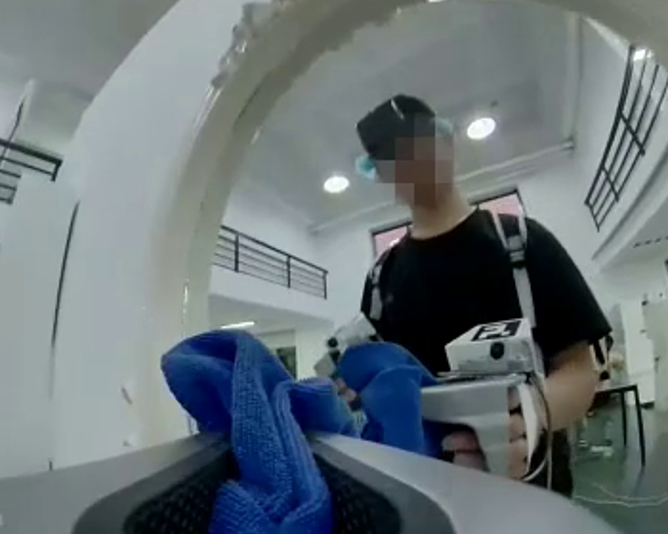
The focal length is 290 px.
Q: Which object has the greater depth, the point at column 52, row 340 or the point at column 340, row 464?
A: The point at column 52, row 340
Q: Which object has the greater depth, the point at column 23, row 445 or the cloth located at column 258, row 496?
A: The point at column 23, row 445
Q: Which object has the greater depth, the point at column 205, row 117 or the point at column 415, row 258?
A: The point at column 415, row 258
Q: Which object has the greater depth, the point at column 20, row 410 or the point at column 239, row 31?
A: The point at column 20, row 410
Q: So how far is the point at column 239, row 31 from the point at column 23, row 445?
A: 1289 millimeters
